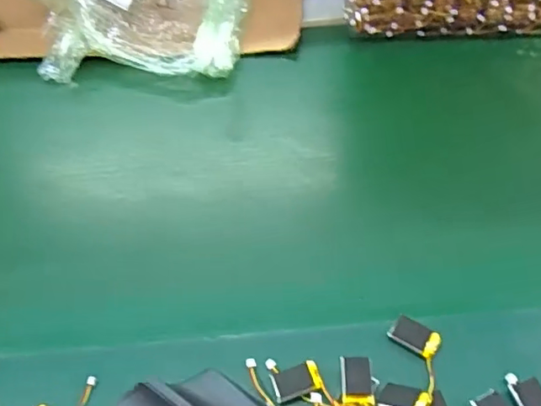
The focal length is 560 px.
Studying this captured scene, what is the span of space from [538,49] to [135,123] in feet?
1.496

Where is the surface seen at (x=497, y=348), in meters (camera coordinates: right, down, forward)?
(0.163, 0.104, 0.402)

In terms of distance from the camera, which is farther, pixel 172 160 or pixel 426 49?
pixel 426 49

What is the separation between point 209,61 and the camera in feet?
1.996

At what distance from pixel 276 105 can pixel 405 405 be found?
1.177 ft

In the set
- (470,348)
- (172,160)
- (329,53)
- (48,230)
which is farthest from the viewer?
(329,53)

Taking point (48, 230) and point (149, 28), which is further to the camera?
point (149, 28)

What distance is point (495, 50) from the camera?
2.110 feet

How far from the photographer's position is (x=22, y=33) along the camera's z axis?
2.267 feet

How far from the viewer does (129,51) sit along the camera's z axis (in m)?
0.626

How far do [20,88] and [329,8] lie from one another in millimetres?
387

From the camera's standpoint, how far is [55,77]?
2.076 ft

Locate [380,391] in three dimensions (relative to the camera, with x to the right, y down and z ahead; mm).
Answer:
(74, 126, 374)

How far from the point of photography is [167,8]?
68.4 centimetres

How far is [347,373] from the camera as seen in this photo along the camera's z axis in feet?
1.209

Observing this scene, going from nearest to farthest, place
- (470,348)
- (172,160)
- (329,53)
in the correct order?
(470,348), (172,160), (329,53)

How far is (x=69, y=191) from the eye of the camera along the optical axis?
0.582m

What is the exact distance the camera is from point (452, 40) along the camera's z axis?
652 millimetres

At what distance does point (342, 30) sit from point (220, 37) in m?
0.150

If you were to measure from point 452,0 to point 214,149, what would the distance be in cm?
31.6

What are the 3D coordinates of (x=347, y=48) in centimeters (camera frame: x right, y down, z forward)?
(9.0, -18.1, 65.8)

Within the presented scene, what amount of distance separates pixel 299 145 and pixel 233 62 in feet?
0.435
